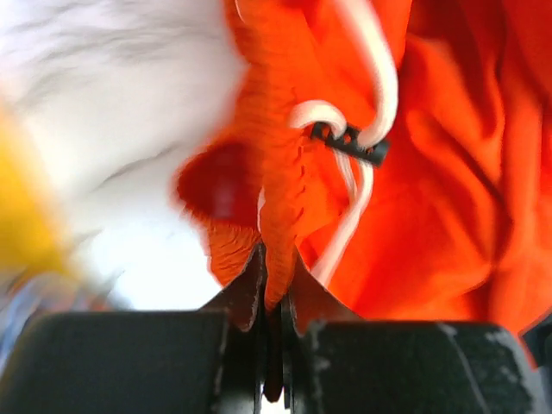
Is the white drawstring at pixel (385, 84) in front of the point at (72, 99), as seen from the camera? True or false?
true
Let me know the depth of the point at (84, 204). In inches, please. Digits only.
9
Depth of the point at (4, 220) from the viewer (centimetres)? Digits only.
21
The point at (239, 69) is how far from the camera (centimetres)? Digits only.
19
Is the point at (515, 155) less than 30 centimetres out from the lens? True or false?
true
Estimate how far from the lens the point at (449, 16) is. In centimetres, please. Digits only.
17
